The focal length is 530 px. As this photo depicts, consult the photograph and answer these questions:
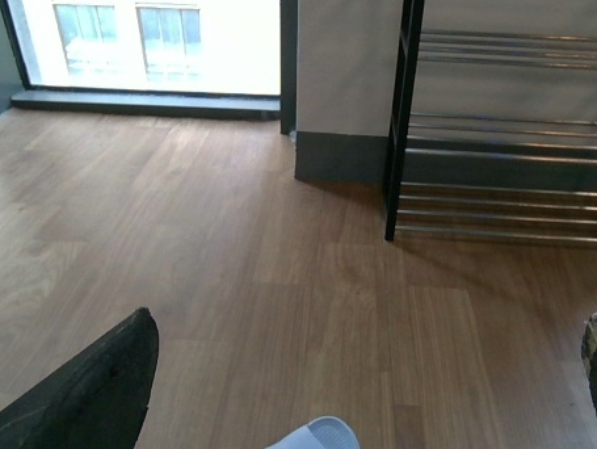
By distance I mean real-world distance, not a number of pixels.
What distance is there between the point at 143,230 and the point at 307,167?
382 millimetres

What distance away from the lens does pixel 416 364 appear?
0.728 meters

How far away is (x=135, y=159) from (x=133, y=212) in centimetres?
26.7

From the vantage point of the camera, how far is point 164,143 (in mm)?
1409

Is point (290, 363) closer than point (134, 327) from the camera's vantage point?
No

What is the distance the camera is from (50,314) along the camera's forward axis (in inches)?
32.69

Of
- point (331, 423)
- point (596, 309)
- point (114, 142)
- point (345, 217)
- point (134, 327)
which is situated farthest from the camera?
point (114, 142)

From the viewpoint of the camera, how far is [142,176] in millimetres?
1245

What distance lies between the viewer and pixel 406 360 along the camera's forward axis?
2.403 feet

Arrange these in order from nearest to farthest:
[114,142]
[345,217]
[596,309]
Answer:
1. [596,309]
2. [345,217]
3. [114,142]

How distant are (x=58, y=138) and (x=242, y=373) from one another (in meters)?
1.051

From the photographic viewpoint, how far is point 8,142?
1.455m

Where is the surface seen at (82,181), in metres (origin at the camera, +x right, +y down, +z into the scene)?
(-0.506, -0.100, 1.237)

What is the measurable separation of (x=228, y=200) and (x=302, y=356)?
1.564 ft

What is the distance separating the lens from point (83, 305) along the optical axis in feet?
2.784

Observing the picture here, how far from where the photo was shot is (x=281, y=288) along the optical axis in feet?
2.844

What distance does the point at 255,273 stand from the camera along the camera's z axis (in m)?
0.903

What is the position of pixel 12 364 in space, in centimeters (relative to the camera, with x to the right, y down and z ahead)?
(-40.0, 19.6, 74.4)

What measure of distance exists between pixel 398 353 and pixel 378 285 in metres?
0.147

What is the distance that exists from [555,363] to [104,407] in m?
0.767

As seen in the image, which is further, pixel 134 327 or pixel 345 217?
pixel 345 217

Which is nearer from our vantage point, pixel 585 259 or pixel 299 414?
pixel 299 414

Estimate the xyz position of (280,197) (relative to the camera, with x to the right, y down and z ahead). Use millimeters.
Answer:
(-39, -58, 1130)
